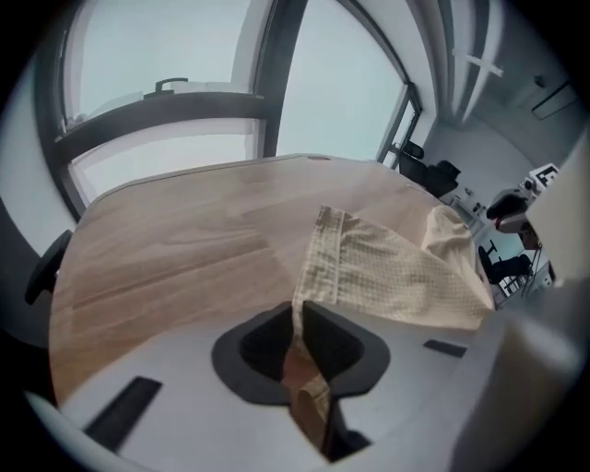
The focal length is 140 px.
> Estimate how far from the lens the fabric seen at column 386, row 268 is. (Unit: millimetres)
159
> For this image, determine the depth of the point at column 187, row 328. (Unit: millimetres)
90
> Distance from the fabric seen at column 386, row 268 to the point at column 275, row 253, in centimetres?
14.3
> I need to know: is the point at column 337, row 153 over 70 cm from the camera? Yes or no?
yes
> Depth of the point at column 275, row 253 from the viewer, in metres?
0.147
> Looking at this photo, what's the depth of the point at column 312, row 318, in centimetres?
9.0
